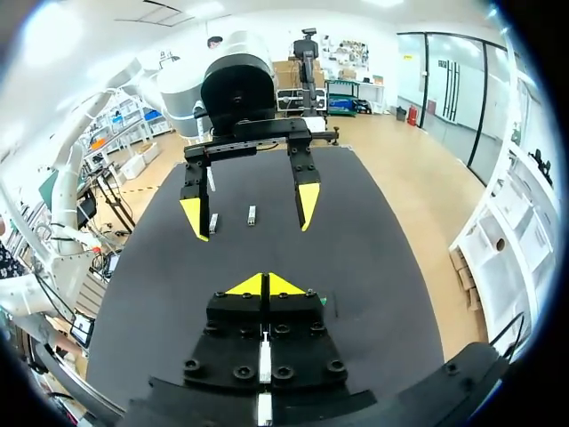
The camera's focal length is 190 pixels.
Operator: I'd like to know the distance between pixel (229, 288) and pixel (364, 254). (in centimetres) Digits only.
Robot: 25.1
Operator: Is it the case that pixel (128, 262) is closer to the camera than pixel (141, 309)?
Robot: No
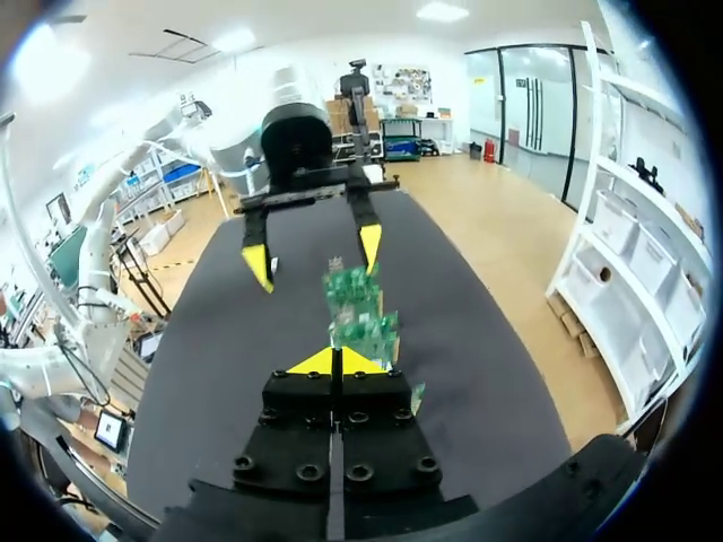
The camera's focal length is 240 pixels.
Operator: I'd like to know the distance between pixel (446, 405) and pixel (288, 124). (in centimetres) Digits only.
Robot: 36.1
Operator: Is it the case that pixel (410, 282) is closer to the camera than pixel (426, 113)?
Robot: Yes
